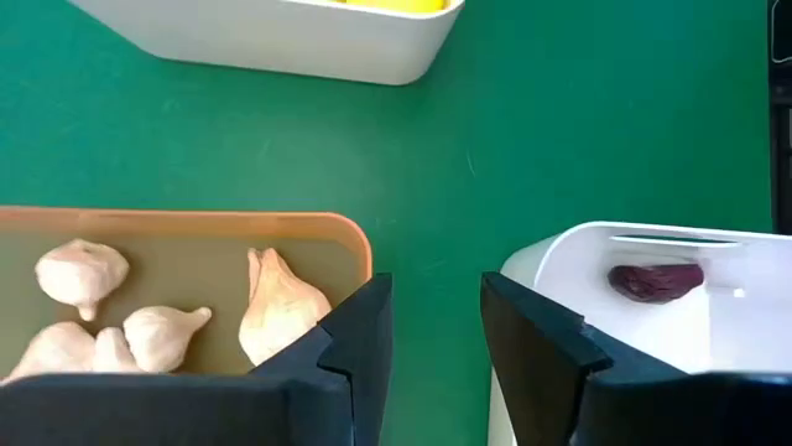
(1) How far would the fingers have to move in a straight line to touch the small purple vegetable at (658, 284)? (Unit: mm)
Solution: approximately 154 millimeters
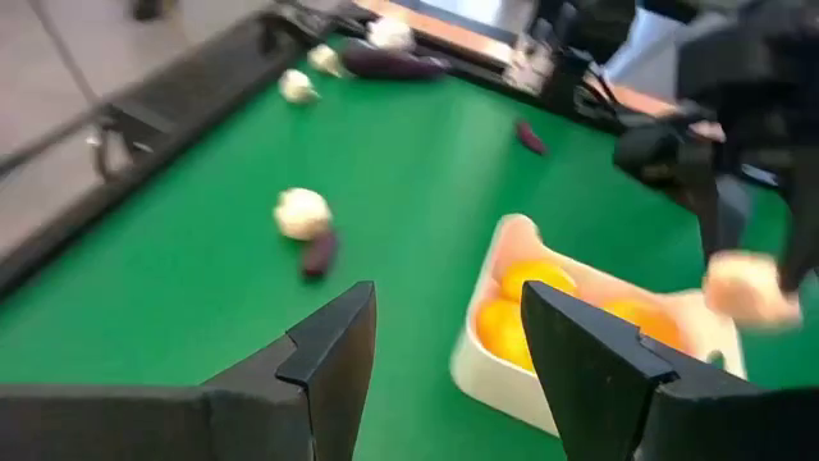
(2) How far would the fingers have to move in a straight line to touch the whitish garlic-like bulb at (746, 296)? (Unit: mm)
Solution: approximately 193 millimeters
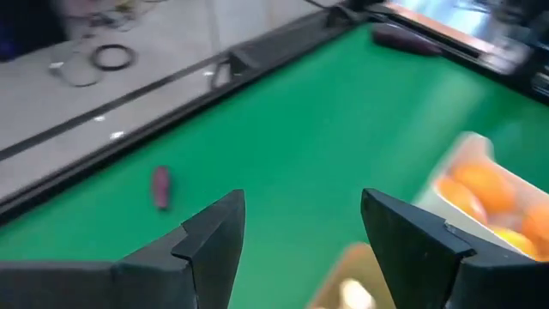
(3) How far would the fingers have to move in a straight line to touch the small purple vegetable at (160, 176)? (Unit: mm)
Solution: approximately 279 millimeters
